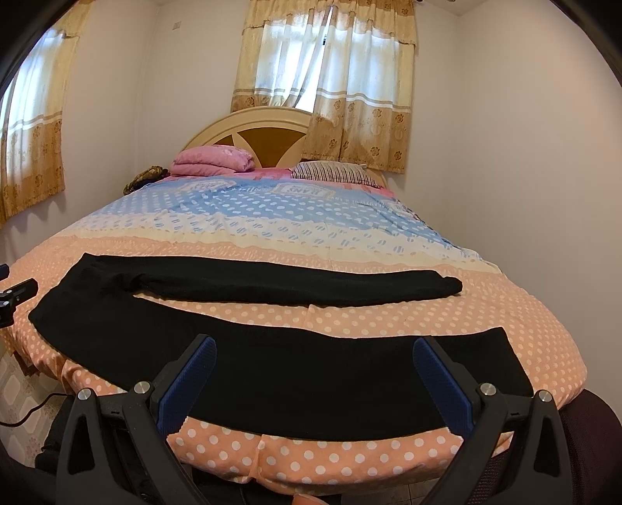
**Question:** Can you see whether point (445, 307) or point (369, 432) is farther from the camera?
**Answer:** Point (445, 307).

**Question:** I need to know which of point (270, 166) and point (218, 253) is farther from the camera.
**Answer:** Point (270, 166).

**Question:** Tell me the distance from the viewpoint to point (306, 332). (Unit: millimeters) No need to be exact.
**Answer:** 285 millimetres.

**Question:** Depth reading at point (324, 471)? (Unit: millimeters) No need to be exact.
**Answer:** 158 millimetres.

